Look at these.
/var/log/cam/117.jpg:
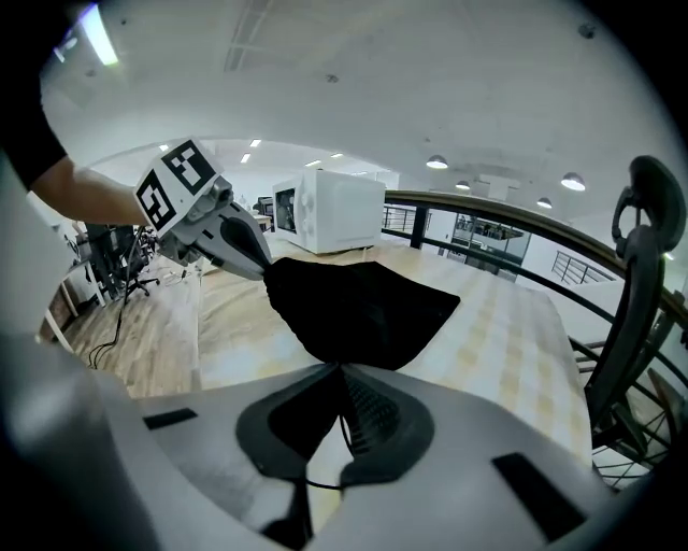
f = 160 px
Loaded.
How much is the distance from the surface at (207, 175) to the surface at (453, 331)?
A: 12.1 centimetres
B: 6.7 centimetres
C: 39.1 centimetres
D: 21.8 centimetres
C
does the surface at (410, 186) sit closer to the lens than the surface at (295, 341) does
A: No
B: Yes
A
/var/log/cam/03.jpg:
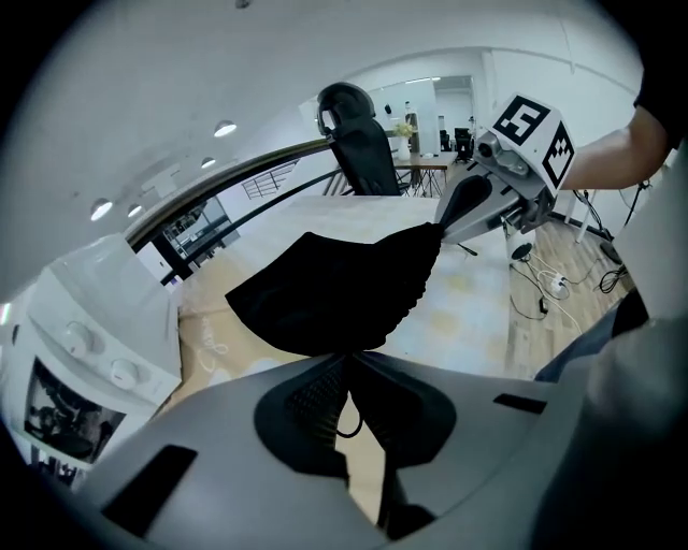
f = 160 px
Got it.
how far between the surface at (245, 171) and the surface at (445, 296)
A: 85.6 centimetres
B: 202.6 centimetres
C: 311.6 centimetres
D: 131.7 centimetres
A
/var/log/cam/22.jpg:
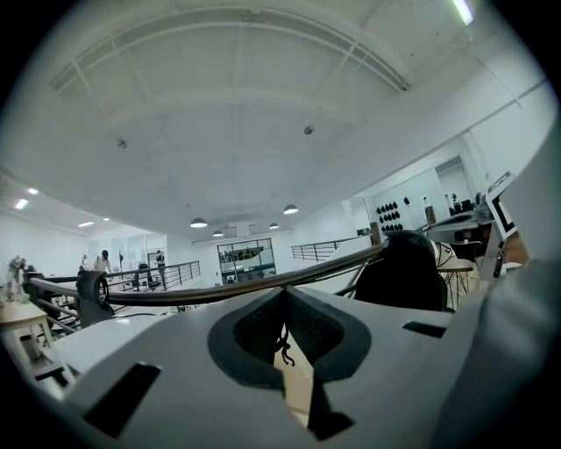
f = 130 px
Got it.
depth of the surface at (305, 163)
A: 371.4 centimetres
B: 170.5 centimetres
A
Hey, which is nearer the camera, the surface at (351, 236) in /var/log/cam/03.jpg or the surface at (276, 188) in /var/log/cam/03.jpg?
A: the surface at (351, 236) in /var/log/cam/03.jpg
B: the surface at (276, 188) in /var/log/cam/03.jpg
A
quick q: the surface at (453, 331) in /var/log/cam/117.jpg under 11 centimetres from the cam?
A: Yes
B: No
B
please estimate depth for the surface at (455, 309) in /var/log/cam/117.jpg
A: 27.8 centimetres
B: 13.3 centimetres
A
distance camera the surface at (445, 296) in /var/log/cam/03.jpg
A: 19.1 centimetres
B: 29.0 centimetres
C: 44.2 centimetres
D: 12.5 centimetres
A
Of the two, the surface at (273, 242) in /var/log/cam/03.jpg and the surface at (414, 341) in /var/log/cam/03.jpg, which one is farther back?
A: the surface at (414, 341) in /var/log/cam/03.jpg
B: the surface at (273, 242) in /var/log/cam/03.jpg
B
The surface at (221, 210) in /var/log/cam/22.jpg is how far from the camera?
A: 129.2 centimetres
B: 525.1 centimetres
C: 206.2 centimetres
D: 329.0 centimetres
B
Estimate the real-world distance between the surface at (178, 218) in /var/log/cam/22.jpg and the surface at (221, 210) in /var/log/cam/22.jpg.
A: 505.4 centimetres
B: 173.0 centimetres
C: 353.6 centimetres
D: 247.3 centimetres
B
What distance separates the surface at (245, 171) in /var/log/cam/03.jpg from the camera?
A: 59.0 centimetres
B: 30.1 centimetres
A
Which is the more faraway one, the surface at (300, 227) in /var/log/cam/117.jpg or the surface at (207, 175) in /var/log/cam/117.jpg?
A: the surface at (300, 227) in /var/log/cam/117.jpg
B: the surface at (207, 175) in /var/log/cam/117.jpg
A
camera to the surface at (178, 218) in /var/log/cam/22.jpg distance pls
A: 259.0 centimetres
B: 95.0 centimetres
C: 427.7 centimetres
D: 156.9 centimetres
C
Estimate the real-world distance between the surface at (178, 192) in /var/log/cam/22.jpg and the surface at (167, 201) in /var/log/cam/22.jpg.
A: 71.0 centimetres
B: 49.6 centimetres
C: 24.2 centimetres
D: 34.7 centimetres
B
